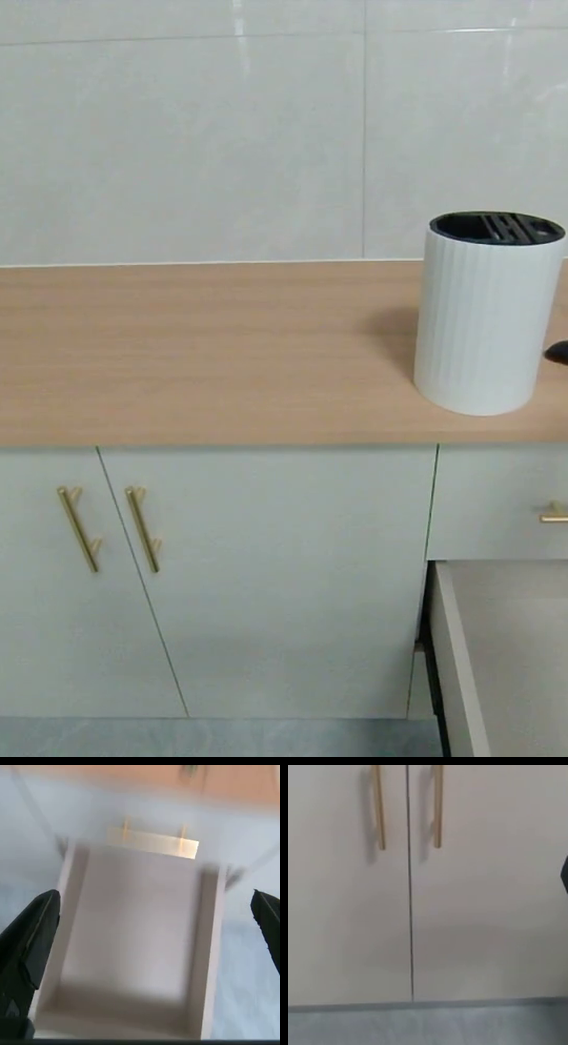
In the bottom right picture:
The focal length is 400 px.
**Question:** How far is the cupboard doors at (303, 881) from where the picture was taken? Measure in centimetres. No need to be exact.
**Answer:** 65 centimetres.

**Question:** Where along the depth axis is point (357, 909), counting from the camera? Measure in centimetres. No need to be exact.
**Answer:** The camera is 71 centimetres from point (357, 909).

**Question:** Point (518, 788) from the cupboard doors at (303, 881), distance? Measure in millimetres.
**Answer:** approx 368 millimetres

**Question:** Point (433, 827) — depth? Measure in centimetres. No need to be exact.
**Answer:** That's 58 centimetres.

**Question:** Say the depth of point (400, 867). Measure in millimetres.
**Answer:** I'd estimate 650 millimetres.

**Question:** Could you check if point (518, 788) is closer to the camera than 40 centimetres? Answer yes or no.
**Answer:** no

